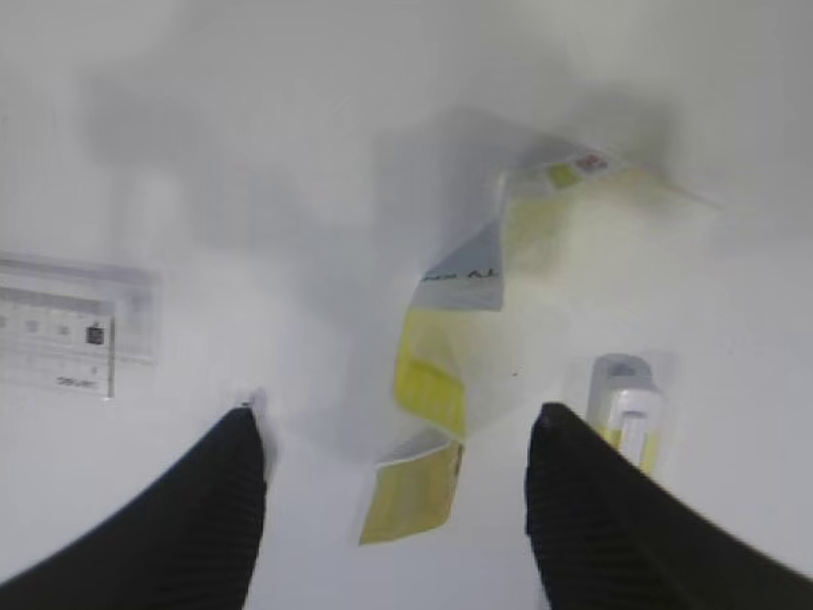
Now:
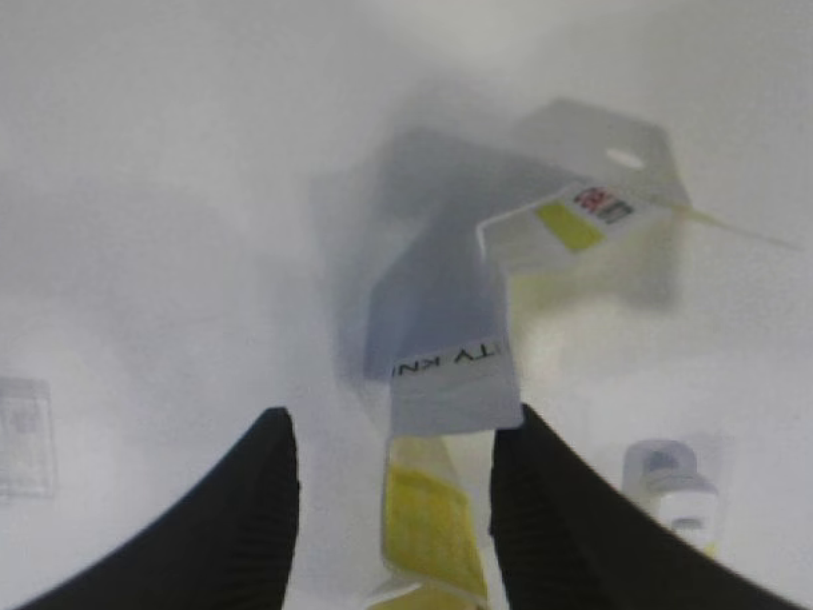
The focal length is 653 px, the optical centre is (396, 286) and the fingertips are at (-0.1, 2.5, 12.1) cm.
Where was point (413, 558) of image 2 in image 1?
[415, 406]
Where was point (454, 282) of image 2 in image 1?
[476, 216]
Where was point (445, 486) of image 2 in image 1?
[448, 376]
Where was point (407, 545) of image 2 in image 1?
[412, 397]
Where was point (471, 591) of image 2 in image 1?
[454, 432]
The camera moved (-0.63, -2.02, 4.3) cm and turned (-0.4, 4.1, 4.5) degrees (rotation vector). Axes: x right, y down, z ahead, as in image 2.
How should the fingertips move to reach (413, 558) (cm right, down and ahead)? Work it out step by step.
Match in image 1: (415, 406)
Lens distortion: small
Corrected for the turn = (415, 406) rotated by (0.4, -4.1, -4.5) degrees = (377, 401)
Parallax in y = 401 - 558 = -157 px
Pixels from centre = 401 - 286 = 115 px
Depth = (focal length * move down - pixels from centre * move ahead) / parallax = (653 * (-2.02) - 115 * 4.3) / (-157) = (-1319.06 - 494.5) / (-157) = -1813.56 / (-157) = 11.6 cm
Right of the camera = (x - centre x) * depth / focal length = (413 - 396) * 11.6 / 653 = 0.3 cm
Down from the camera = (y - centre y) * depth / focal length = (558 - 286) * 11.6 / 653 = 4.8 cm
Offset = (right, down, depth) - fingertips = (0.3, 4.8, 11.6) - (-0.1, 2.5, 12.1) = (0.4, 2.3, -0.5) cm
If I closed now, would that point be between the fingertips? maybe
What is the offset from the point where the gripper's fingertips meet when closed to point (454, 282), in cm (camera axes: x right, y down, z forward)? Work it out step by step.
Match in image 1: (476, 216)
Lens distortion: small
Corrected for the turn = (476, 216) rotated by (0.4, -4.1, -4.5) degrees = (423, 208)
Parallax in y = 208 - 282 = -74 px
Pixels from centre = 208 - 286 = -78 px
Depth = (focal length * move down - pixels from centre * move ahead) / parallax = (653 * (-2.02) - (-78) * 4.3) / (-74) = (-1319.06 - (-335.4)) / (-74) = -983.66 / (-74) = 13.3 cm
Right of the camera = (x - centre x) * depth / focal length = (454 - 396) * 13.3 / 653 = 1.2 cm
Down from the camera = (y - centre y) * depth / focal length = (282 - 286) * 13.3 / 653 = -0.1 cm
Offset = (right, down, depth) - fingertips = (1.2, -0.1, 13.3) - (-0.1, 2.5, 12.1) = (1.3, -2.6, 1.2) cm
If I closed now, would that point be between the fingertips? no
